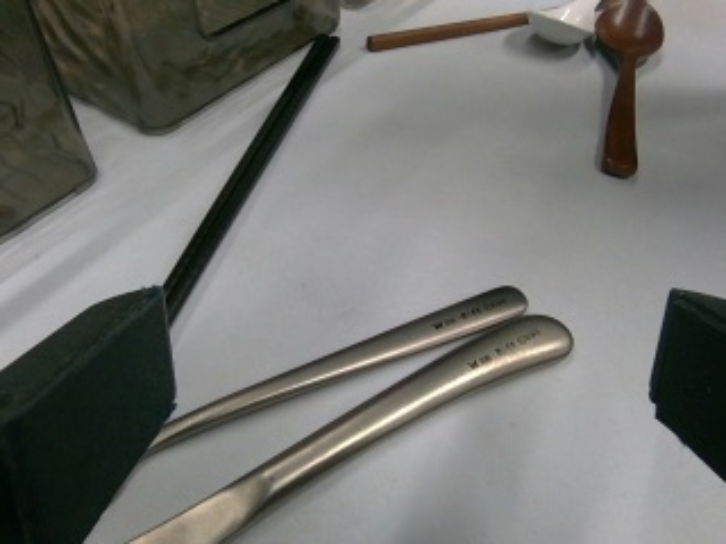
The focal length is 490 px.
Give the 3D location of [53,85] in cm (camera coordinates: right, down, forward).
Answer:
(-10.4, -6.3, 16.5)

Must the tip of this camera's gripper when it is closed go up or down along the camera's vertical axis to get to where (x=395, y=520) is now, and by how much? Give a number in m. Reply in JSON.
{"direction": "down", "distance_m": 0.057}

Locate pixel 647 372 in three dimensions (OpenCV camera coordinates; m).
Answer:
(0.094, 0.033, 0.161)

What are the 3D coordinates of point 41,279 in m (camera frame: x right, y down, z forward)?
(-0.108, 0.003, 0.166)

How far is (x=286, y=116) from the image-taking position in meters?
0.233

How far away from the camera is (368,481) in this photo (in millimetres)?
132

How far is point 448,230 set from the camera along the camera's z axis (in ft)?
0.647

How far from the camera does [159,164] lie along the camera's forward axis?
0.682ft

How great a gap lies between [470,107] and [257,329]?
169mm

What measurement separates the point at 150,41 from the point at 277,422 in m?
0.154

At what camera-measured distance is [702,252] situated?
200 mm

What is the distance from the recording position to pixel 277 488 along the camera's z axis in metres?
0.125

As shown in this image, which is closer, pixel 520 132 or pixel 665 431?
pixel 665 431

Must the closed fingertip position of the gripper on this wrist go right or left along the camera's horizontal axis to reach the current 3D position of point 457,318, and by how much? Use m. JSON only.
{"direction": "right", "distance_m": 0.021}

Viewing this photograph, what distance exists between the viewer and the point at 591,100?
27.1 centimetres

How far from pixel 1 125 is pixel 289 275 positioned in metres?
0.102

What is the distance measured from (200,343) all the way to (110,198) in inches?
3.13

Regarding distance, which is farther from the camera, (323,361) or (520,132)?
(520,132)

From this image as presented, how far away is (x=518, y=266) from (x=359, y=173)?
0.078m

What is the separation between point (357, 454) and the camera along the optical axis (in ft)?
0.447

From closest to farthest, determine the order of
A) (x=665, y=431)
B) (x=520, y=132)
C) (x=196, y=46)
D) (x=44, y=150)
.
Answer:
(x=665, y=431) → (x=44, y=150) → (x=196, y=46) → (x=520, y=132)

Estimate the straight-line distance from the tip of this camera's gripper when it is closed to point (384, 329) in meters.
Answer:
0.052

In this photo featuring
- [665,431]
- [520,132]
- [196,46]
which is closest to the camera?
[665,431]

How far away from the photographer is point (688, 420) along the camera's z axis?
0.252 feet

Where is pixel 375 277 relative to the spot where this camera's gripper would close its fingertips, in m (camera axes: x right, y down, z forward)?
(-0.006, -0.005, 0.065)

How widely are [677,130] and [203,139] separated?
243 millimetres
